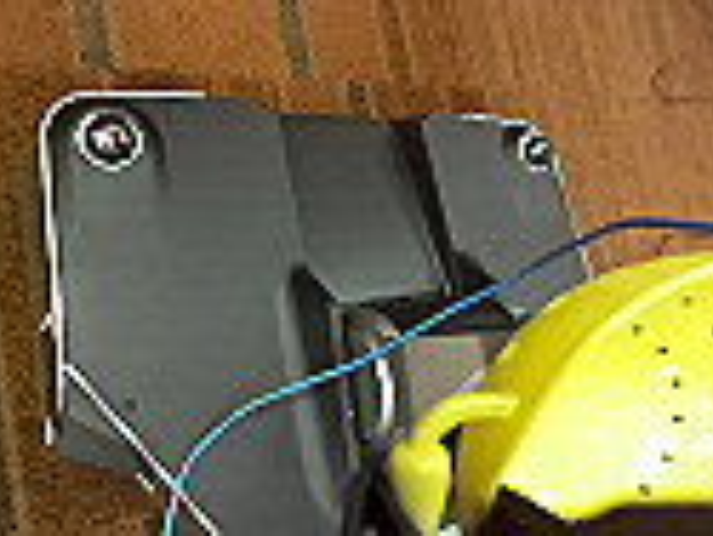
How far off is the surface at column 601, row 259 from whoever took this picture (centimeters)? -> 125.1 centimeters
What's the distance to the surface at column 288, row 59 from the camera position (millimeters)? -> 891 millimeters
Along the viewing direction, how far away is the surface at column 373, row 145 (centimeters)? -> 66.4 centimeters
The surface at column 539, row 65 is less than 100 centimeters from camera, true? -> nope
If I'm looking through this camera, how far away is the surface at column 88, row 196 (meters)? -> 0.438 meters
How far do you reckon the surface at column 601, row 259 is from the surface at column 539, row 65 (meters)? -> 0.481 meters
